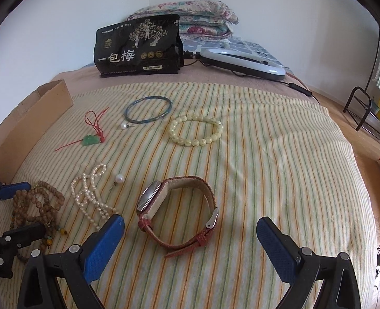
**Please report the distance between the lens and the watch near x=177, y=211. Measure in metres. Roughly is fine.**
Roughly 0.12 m from the viewpoint.

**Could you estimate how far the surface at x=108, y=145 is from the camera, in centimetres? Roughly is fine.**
Estimated at 17 cm.

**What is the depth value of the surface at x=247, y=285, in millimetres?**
Its depth is about 80 mm.

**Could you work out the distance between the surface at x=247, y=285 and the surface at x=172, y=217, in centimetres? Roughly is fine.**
8 cm

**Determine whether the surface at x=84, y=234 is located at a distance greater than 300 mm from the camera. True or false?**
false

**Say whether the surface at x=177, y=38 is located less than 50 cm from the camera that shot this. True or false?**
true

